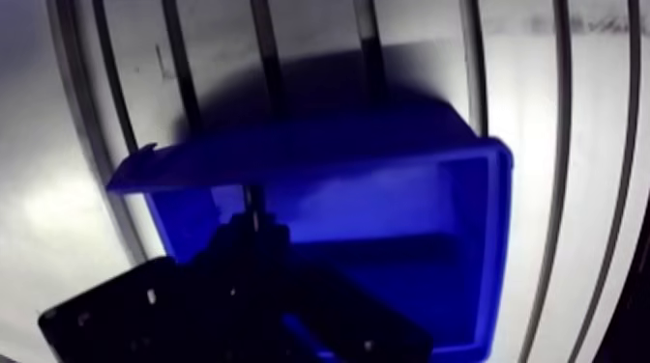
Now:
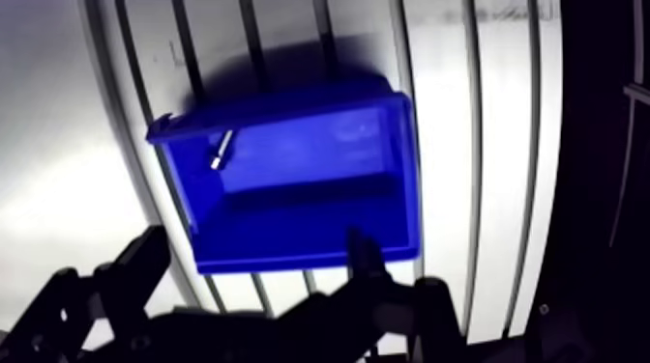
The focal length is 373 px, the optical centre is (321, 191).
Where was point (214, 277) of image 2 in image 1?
hidden
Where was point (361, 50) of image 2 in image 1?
[418, 65]
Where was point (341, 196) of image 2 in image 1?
[381, 262]
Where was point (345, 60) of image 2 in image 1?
[396, 77]
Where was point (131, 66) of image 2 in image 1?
[109, 77]
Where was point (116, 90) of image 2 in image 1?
[93, 108]
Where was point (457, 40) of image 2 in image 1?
[546, 56]
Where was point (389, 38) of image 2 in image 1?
[457, 49]
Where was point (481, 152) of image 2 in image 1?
[559, 205]
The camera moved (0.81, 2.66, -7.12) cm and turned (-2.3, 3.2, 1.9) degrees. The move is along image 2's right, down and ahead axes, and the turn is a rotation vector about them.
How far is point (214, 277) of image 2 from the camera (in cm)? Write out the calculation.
In image 1: hidden, so can't triangulate
Depth by eye ≈ 34.0 cm
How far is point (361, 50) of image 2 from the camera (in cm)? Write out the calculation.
In image 1: (418, 65)
Lens distortion: too large to triangulate
Depth by eye ≈ 23.6 cm
